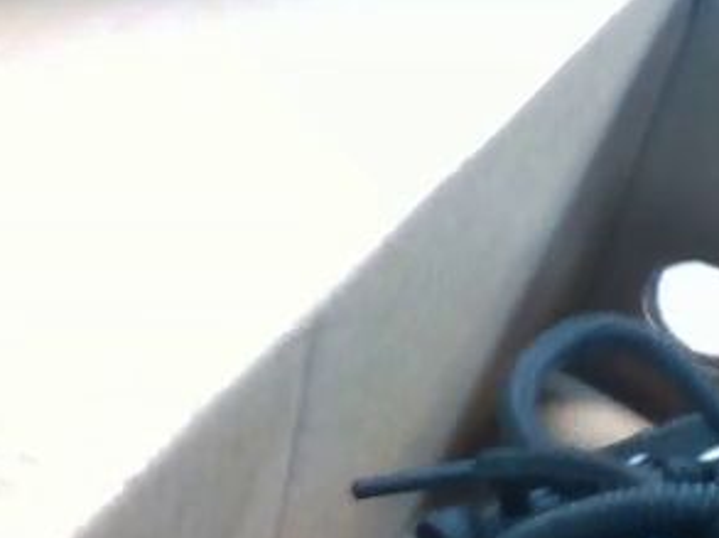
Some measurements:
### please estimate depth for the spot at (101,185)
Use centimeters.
25.5 centimeters

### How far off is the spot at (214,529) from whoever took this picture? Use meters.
0.208 meters

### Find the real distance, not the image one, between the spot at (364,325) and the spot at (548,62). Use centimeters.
5.8 centimeters

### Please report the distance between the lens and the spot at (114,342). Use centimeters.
20.5 centimeters

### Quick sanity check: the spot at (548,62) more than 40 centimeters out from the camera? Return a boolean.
False

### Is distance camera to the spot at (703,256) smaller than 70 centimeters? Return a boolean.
True

